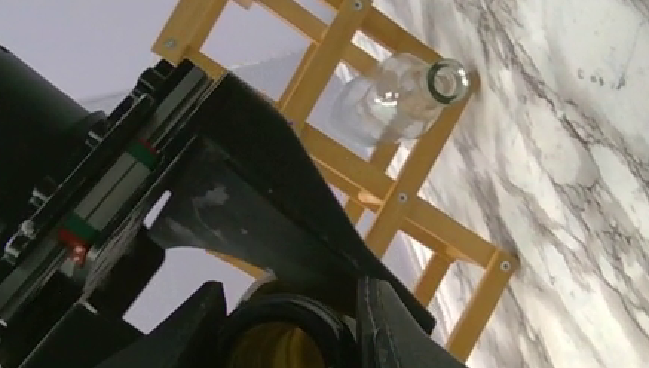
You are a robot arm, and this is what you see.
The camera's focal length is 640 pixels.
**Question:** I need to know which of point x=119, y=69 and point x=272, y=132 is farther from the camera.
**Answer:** Point x=119, y=69 lies farther out.

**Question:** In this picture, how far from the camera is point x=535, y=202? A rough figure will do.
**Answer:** Estimated at 48 centimeters.

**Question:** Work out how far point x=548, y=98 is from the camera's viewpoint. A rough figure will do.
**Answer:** Maybe 43 centimeters.

